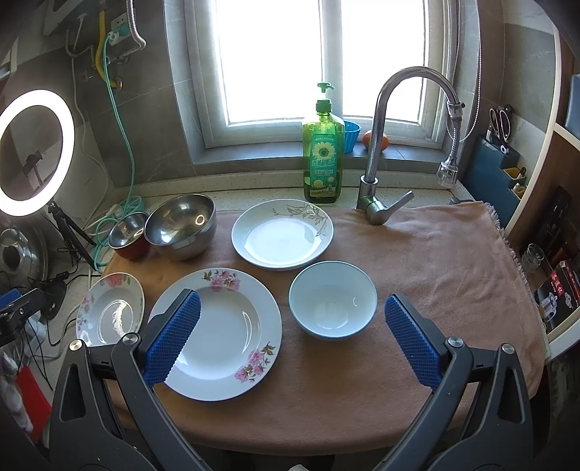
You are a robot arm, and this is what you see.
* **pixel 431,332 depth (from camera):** 7.1 cm
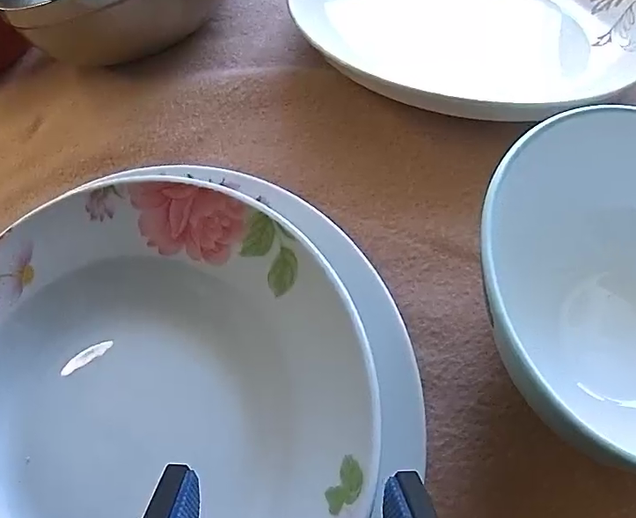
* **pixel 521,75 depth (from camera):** 22.7 cm
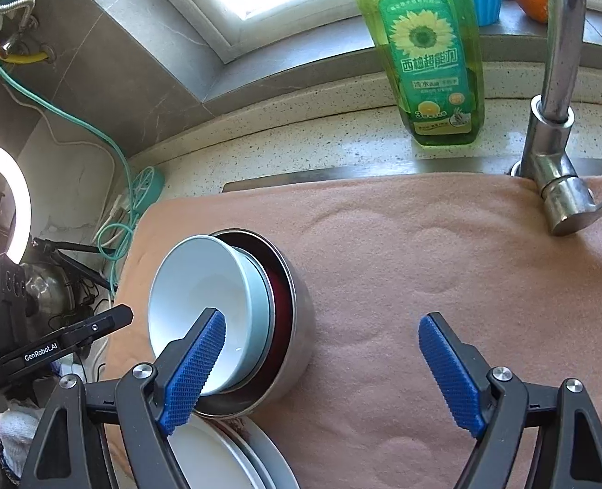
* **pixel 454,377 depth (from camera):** 7.5 cm
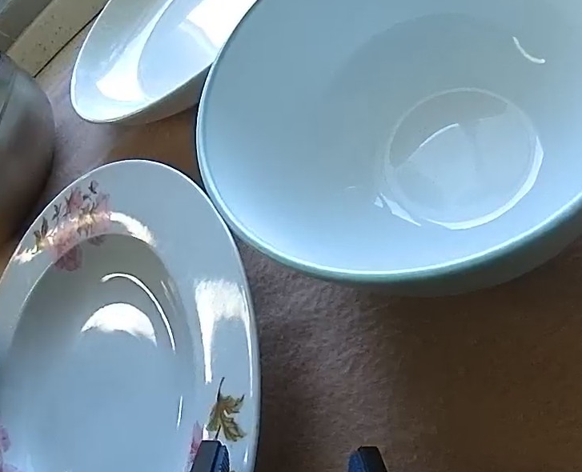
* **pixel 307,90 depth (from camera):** 15.2 cm
